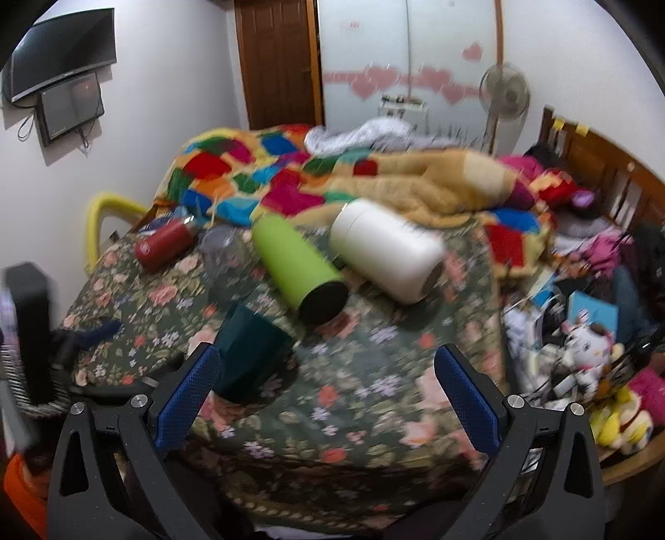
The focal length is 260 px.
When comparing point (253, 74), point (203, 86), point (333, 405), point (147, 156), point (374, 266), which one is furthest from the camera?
point (253, 74)

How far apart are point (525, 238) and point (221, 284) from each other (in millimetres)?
668

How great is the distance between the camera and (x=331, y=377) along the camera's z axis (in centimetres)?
25.2

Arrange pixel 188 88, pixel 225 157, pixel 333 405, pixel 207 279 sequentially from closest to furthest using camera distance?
1. pixel 333 405
2. pixel 207 279
3. pixel 225 157
4. pixel 188 88

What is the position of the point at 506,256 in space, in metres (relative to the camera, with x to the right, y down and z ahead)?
(0.421, -0.044, 0.487)

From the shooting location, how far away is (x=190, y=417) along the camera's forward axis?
0.083m

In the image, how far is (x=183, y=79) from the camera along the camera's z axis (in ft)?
4.578

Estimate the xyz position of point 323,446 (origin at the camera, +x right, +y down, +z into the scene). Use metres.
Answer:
(-0.001, 0.160, 0.202)

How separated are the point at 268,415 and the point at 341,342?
0.371 ft

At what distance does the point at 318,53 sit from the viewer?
1.473 metres

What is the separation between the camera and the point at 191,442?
0.730ft

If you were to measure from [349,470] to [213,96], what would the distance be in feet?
9.093

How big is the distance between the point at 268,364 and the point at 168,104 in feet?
6.797

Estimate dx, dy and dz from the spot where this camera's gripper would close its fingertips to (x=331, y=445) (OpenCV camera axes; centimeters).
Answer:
(0.5, 12.2, 7.3)

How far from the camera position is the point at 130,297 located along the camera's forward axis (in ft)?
1.162

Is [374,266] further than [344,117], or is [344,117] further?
[344,117]

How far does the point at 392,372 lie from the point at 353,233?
16.4 centimetres

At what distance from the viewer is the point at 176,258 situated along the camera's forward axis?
0.413 m

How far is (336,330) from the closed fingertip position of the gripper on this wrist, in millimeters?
165

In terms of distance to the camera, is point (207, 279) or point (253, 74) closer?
point (207, 279)

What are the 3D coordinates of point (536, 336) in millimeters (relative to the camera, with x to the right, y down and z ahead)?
(468, 135, 412)

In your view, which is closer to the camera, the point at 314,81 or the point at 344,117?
the point at 314,81

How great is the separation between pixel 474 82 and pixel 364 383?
2332mm

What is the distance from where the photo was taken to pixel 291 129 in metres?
1.056

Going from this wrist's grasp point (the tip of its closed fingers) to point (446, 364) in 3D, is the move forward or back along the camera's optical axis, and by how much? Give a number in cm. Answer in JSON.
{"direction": "back", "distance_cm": 2.2}

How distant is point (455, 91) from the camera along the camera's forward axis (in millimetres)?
1476

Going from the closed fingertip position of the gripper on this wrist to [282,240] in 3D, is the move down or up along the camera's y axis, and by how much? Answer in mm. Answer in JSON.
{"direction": "up", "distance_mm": 79}
